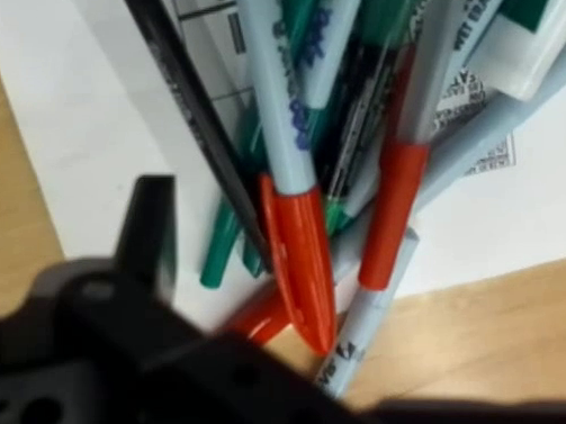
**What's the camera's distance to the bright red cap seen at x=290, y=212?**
205 millimetres

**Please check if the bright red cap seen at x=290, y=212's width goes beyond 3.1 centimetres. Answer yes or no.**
no

